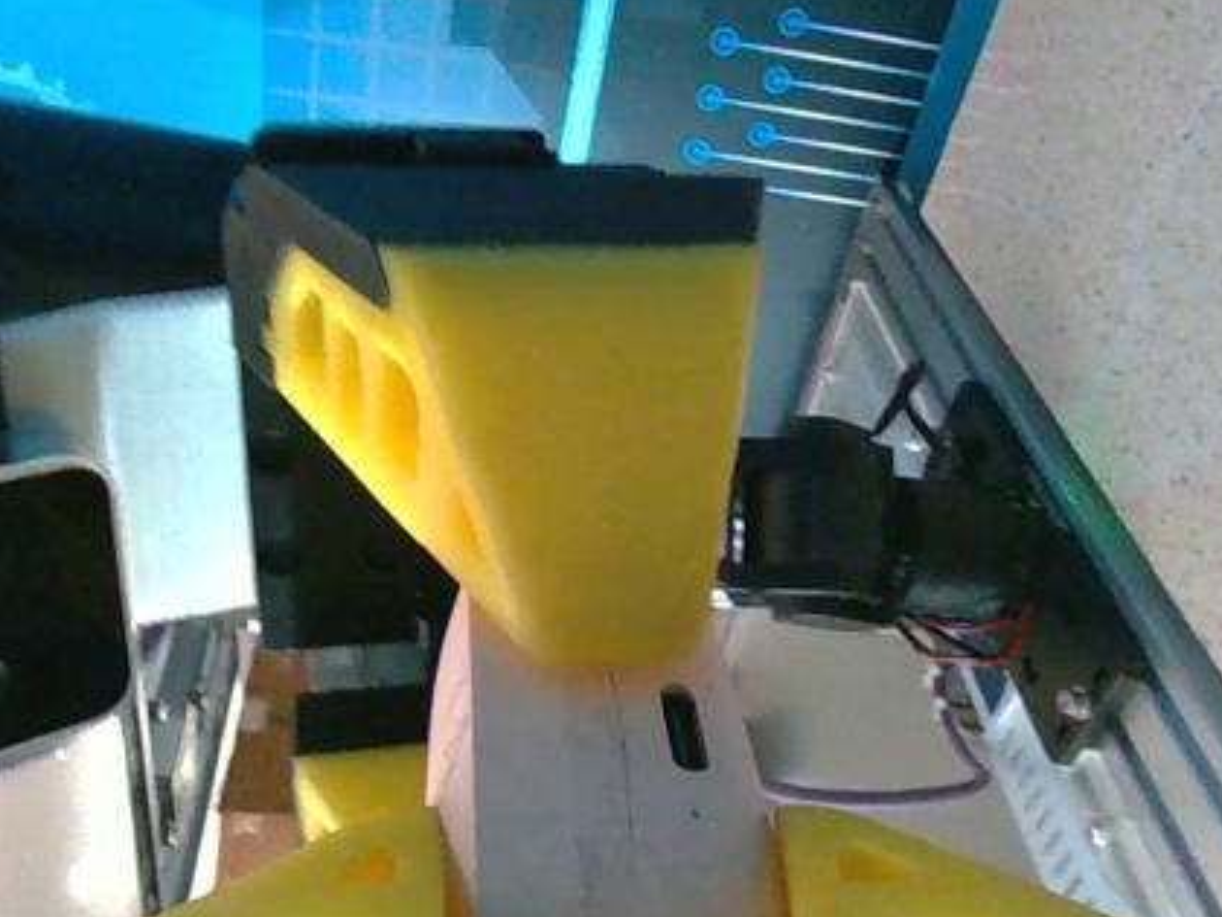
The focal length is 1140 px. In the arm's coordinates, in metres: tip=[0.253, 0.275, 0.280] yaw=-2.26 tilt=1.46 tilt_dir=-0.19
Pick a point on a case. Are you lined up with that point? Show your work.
Case: at (603, 755)
Spot straight below the gripper: right of the image
Gap right in the image ≈ 0.009 m, after correcting for the viewing angle (in raw pixels, the point is left of the landing spot)
Gap up in the image ≈ 0.006 m
Image right, in the arm's axes = (cos(yaw), sin(yaw)) = (cos(-2.26), sin(-2.26)) = (-0.636, -0.772)
Image up, in the arm's axes = (-sin(yaw), cos(yaw)) = (0.772, -0.636)
Move = gap right · image right + gap up · image up = 0.009 · (-0.636, -0.772) + 0.006 · (0.772, -0.636) = (-0.001, -0.011) m
New position = tip + move = (0.253, 0.275) + (-0.001, -0.011) = (0.252, 0.264) m
Length of the move = √((-0.001)² + (-0.011)²) = 0.011 m
Lined up (within 0.02 m)? 0.011 < 0.02, so yes
